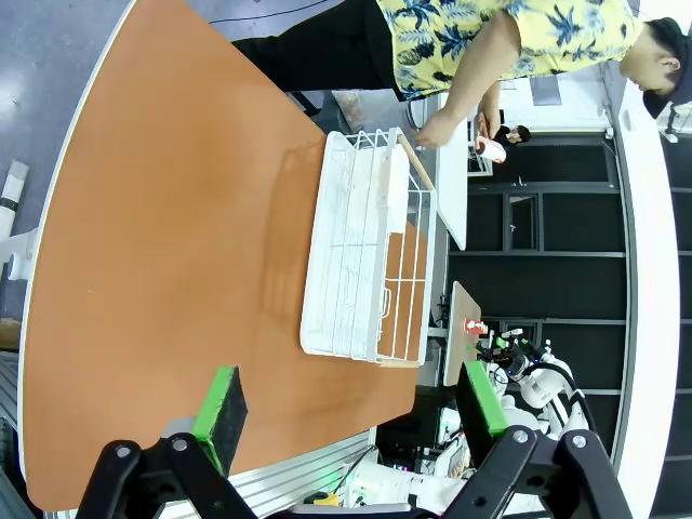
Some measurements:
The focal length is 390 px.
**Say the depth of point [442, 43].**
~30.3 in

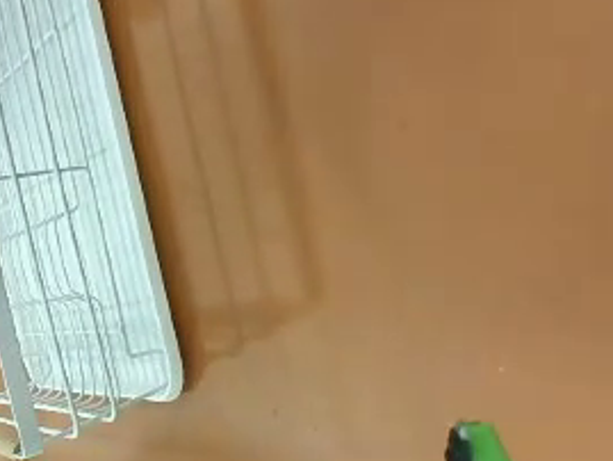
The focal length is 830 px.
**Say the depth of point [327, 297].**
~19.4 in

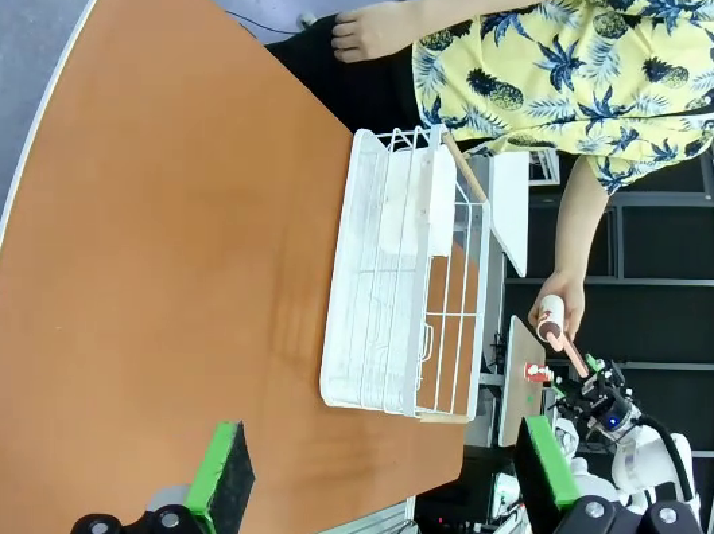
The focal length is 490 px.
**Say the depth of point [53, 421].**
~12.5 in

